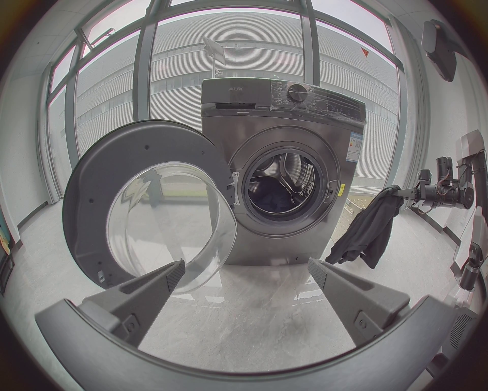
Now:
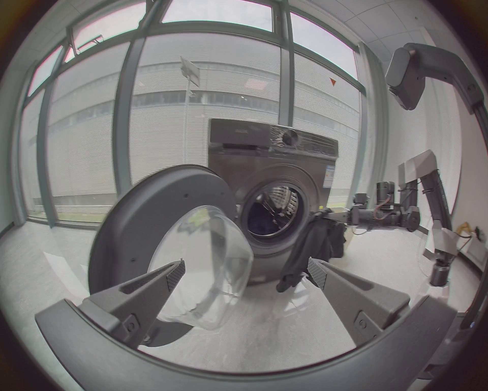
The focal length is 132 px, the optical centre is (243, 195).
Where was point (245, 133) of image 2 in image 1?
[241, 91]
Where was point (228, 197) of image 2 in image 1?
[214, 158]
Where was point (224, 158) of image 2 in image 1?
[218, 120]
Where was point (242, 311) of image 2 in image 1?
[239, 291]
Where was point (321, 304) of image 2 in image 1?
[328, 302]
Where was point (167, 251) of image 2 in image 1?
[126, 201]
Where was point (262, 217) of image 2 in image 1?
[276, 194]
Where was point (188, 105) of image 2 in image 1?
hidden
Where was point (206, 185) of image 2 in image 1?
[175, 139]
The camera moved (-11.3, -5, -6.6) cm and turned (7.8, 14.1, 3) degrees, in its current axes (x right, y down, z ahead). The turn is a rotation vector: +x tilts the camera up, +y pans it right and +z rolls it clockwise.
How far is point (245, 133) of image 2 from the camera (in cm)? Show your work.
Same point in image 1: (241, 91)
Lens distortion: too large to triangulate
Estimated depth ≈ 41.7 cm
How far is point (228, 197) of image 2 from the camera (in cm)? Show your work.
Same point in image 1: (214, 158)
Lens distortion: small
With the camera's turn undone = (214, 158) rotated by (-7.8, -14.1, -3) degrees = (177, 177)
Parallax in x = 177 - 228 = -51 px
Pixels from centre = 177 - 243 = -66 px
Depth = (focal length · move right - pixels from centre · move ahead) / parallax = (132 · (-11.3) - (-66) · (-6.6)) / (-51) = (-1491.6 - 435.6) / (-51) = -1927.2 / (-51) = 37.8 cm
